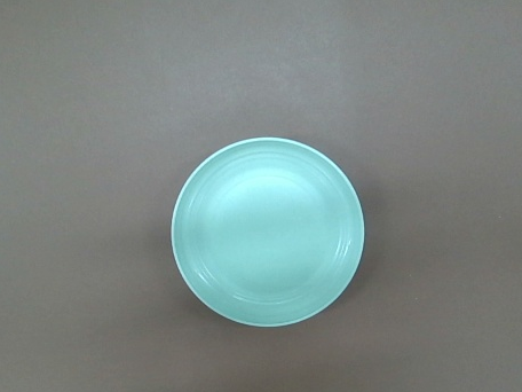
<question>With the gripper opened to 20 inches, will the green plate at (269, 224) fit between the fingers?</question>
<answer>yes</answer>
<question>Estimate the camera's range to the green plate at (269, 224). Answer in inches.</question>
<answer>Roughly 18.6 inches from the viewpoint.</answer>
